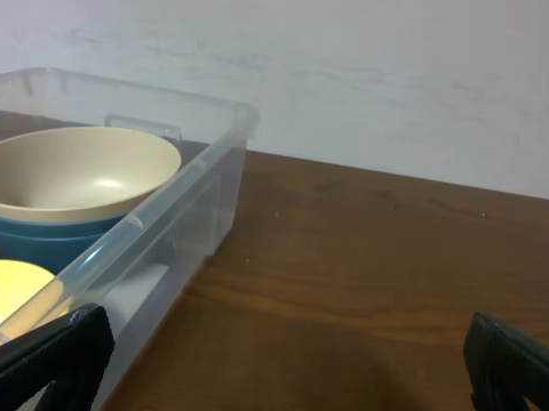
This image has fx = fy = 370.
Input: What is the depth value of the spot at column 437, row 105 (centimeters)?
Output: 55.6 centimeters
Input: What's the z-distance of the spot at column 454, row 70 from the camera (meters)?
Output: 0.529 meters
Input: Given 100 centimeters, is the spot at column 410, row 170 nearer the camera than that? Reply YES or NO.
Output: YES
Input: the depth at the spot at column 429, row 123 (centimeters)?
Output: 57.1 centimeters
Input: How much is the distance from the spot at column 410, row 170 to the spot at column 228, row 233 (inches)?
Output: 13.6 inches
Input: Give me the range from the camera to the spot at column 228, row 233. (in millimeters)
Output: 425 millimeters
